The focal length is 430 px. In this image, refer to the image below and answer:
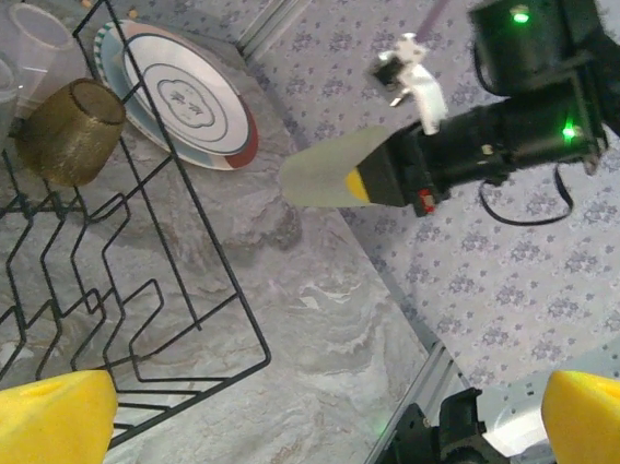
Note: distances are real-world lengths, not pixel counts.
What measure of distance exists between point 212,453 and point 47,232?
0.826 feet

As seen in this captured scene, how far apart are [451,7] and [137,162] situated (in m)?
0.581

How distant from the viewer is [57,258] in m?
0.386

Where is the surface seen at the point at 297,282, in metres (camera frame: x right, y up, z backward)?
(-0.017, -0.072, -0.614)

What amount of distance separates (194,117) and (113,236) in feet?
0.772

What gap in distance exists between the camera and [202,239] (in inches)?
20.65

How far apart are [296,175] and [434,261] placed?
46.3cm

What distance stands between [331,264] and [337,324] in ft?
0.365

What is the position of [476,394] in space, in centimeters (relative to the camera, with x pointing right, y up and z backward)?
(20.3, -19.9, -51.4)

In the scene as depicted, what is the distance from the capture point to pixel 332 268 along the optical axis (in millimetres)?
700

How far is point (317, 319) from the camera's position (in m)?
0.603

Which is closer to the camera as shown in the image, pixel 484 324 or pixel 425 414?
pixel 425 414

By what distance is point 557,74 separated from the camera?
27.4 cm

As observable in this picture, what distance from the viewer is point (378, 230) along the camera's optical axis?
871 millimetres

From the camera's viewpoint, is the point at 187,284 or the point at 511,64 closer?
the point at 511,64

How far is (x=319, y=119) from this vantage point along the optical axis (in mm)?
891

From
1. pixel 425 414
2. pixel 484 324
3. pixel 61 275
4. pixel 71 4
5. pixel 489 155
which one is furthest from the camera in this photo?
pixel 484 324

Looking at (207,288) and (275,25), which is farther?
(275,25)

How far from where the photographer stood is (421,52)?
320mm

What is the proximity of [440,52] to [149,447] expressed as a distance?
73.0cm

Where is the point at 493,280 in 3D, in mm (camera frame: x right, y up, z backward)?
(337, -88, -776)

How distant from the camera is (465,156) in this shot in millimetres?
325

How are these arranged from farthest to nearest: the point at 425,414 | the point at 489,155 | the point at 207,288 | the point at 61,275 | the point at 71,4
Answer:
1. the point at 425,414
2. the point at 71,4
3. the point at 207,288
4. the point at 61,275
5. the point at 489,155
